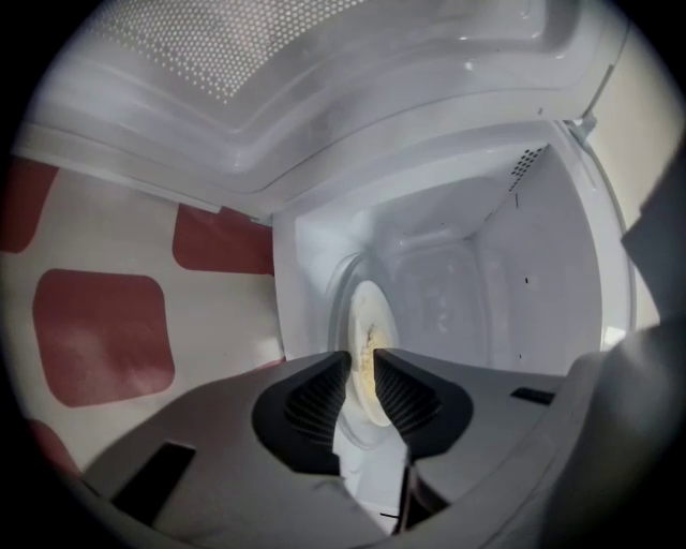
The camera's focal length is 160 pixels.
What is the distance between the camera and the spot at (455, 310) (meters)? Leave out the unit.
0.27
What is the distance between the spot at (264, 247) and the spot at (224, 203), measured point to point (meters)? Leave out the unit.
0.05
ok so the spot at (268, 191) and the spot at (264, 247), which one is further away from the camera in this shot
spot at (264, 247)
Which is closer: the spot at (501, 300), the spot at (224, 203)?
spot at (224, 203)
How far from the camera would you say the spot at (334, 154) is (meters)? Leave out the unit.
0.07
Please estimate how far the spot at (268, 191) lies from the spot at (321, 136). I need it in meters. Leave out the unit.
0.05
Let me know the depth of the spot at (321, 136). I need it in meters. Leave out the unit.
0.06
